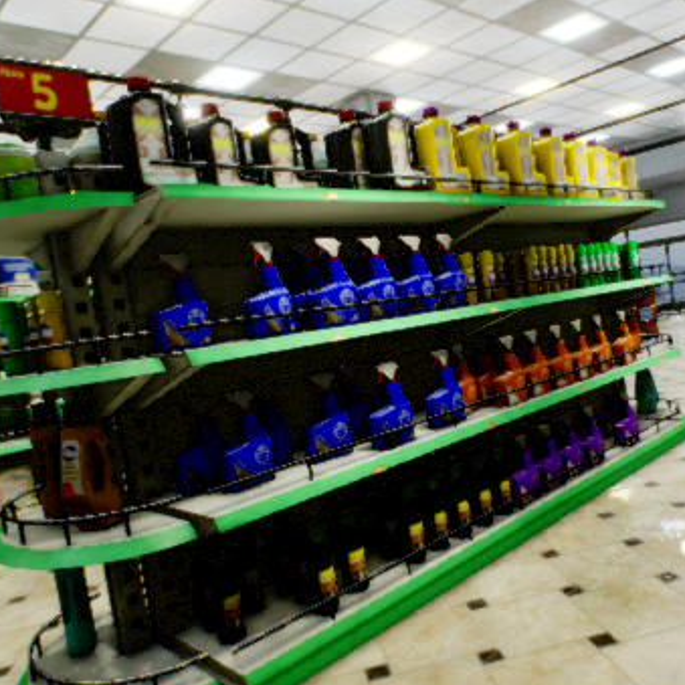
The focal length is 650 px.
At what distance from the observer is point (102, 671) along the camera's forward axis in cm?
262

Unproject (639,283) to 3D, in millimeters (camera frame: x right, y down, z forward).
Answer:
(2205, -432, 4584)

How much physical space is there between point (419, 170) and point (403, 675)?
2284mm

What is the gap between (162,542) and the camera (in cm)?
229

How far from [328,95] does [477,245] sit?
7.36 meters

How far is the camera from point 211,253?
309 cm

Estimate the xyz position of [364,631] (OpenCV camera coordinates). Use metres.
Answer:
(0.11, 1.24, 2.75)

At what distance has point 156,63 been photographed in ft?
28.9

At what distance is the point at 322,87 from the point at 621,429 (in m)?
7.83

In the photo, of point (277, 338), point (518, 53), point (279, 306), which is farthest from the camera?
point (518, 53)

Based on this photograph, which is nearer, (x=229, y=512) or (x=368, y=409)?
(x=229, y=512)

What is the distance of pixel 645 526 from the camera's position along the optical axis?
343 centimetres

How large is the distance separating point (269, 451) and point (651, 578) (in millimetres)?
1828

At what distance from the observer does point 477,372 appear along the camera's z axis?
4049 mm

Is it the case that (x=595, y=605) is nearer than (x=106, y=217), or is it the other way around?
(x=106, y=217)

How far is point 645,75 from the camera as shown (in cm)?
1163

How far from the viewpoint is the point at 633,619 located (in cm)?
252

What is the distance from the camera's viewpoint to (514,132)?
3.82 m

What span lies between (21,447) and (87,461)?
11.3 ft

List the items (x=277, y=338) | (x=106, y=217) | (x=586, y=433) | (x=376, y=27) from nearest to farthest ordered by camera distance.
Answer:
(x=106, y=217) < (x=277, y=338) < (x=586, y=433) < (x=376, y=27)

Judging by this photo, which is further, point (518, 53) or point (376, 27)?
point (518, 53)

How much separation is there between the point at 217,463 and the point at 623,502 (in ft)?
8.37

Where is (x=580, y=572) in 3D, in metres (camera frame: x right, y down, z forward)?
(1.16, 1.12, 3.02)
